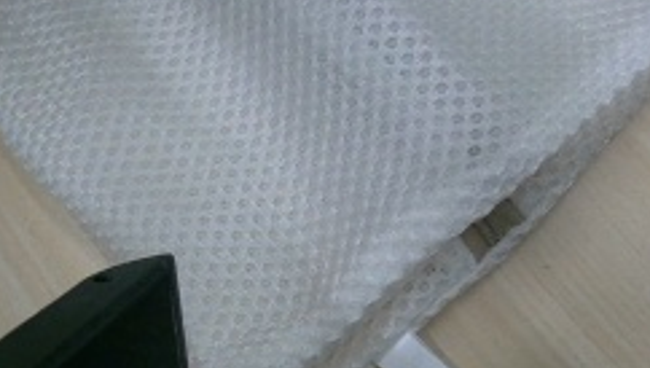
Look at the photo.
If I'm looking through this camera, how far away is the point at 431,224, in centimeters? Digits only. 12.3
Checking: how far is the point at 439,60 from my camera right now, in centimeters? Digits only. 13.7
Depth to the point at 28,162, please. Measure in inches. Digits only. 6.4
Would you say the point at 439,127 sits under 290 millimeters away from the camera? yes
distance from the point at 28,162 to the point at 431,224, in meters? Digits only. 0.106
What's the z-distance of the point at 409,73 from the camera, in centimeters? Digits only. 13.7
